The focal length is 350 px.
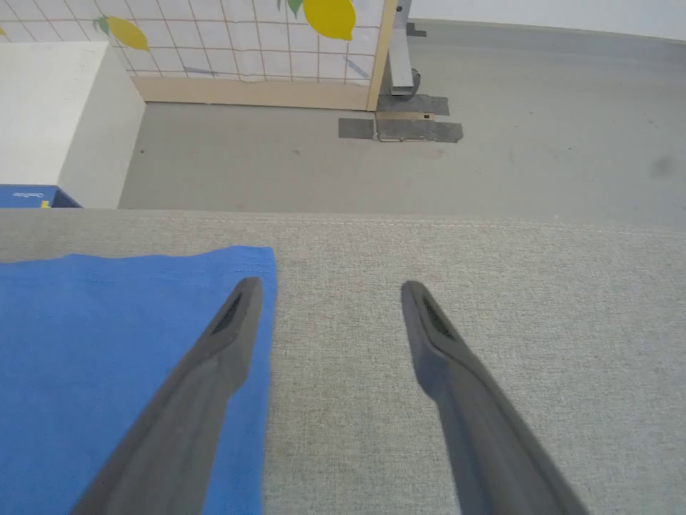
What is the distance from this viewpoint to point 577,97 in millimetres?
781

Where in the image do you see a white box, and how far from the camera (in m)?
(41, 121), 0.496 m

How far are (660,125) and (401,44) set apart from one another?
0.592 m

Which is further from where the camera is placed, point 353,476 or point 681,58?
point 681,58

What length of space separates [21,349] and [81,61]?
0.574m

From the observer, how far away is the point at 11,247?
0.217 meters

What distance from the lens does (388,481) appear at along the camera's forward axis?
181 millimetres

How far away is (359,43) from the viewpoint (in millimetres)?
582

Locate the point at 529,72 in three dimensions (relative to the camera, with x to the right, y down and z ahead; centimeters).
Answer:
(41.4, -41.0, 79.6)

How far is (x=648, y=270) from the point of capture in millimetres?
259

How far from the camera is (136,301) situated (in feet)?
0.677

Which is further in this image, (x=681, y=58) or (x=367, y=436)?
(x=681, y=58)

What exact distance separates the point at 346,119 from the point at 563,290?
22.94 inches

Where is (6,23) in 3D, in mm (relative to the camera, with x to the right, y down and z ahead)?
(-556, -389, 517)

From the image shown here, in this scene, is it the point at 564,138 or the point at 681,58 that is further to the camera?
the point at 681,58

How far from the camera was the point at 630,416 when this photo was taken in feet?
0.686

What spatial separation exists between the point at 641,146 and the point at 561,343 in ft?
2.540

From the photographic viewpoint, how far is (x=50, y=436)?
0.170m
